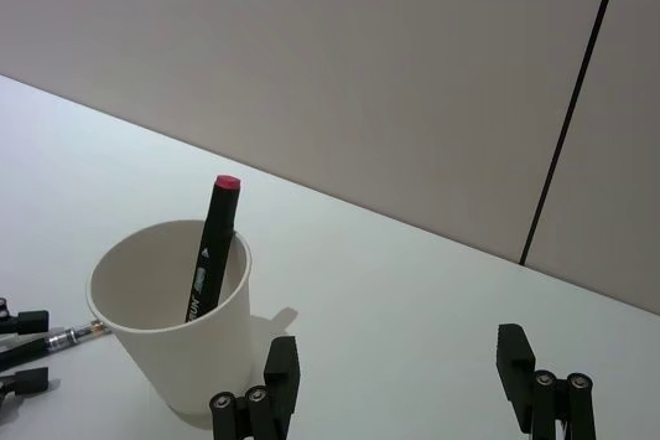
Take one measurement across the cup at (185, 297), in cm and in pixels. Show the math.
True size ≈ 12.4 cm
Opposite edges: (134, 234), (250, 376)
Size in pixels = √((250 - 134)² + (376 - 234)²) = 183 px
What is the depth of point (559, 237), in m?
0.414
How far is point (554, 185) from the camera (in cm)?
38.7
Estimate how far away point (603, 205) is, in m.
0.376
